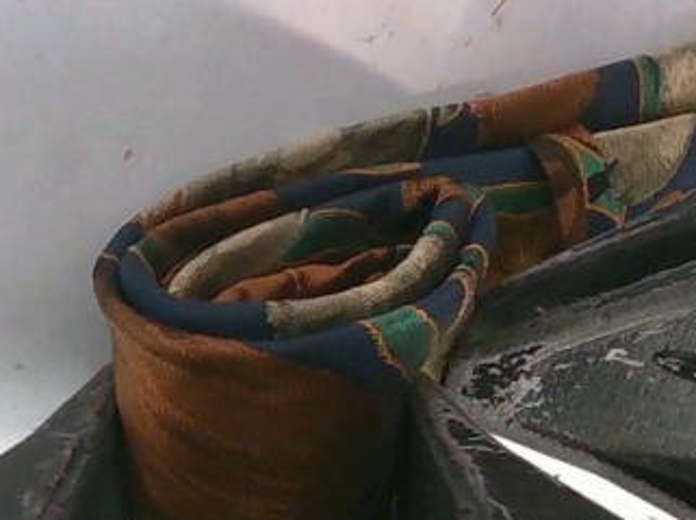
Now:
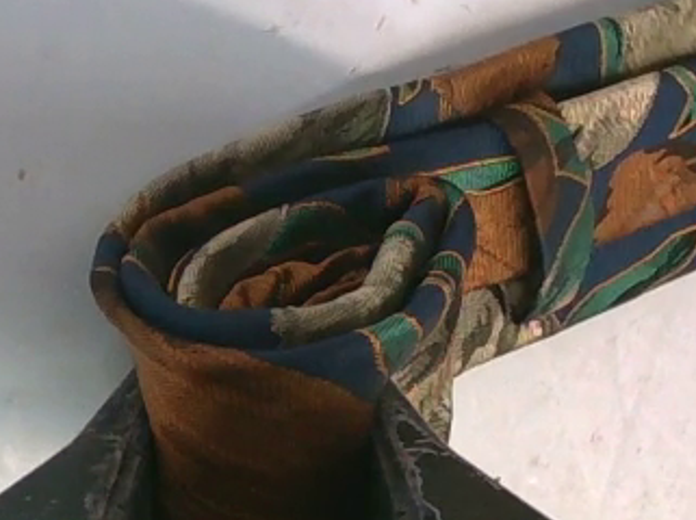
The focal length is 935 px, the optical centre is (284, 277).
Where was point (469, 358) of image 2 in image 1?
hidden
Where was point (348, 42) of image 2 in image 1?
[435, 58]
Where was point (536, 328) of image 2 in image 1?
hidden
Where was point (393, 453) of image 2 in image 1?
on the gripper
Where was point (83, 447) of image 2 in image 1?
on the gripper
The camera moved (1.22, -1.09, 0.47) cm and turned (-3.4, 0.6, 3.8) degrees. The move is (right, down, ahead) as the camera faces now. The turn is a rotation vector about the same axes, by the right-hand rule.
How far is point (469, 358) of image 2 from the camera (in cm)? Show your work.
Same point in image 1: hidden, so can't triangulate
Depth ≈ 18.9 cm
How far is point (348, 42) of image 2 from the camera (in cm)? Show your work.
Same point in image 1: (435, 58)
Lens distortion: small
With the camera's turn undone = (435, 58) rotated by (3.4, -0.6, -3.8) degrees = (410, -10)
Shift in x = 410 - 348 = 62 px
Pixels from centre = 410 - 284 = 126 px
Depth = (focal length * move right - pixels from centre * move ahead) / shift = (935 * 1.22 - 126 * 0.47) / 62 = (1140.7 - 59.22) / 62 = 1081.48 / 62 = 17.4 cm
